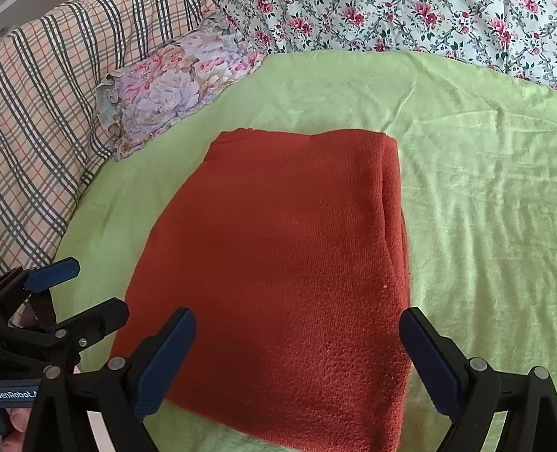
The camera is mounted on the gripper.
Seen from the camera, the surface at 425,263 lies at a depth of eighteen centimetres.
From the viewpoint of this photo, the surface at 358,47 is forty-four centimetres away.
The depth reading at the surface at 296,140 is twenty-eight centimetres.
